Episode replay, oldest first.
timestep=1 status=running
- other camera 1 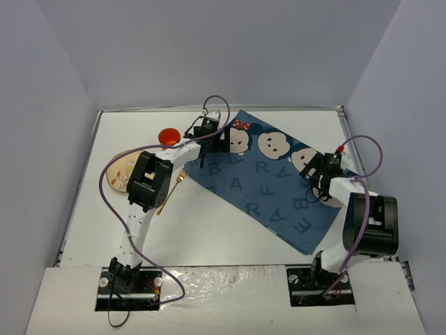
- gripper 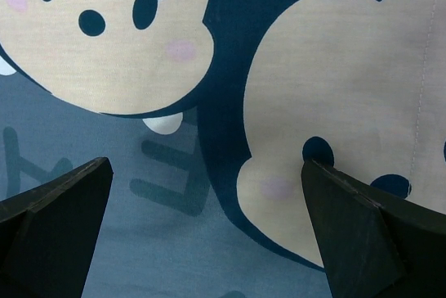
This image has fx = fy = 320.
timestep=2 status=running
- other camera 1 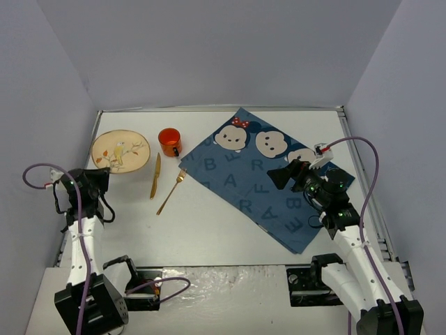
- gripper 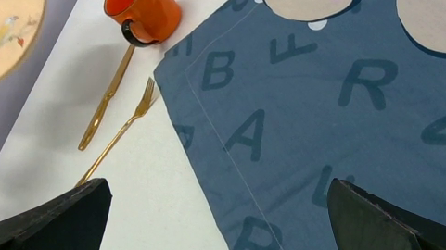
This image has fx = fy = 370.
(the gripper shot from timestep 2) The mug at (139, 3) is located 43 cm from the end effector's fingertips.
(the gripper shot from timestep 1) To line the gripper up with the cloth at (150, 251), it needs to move 3 cm left.
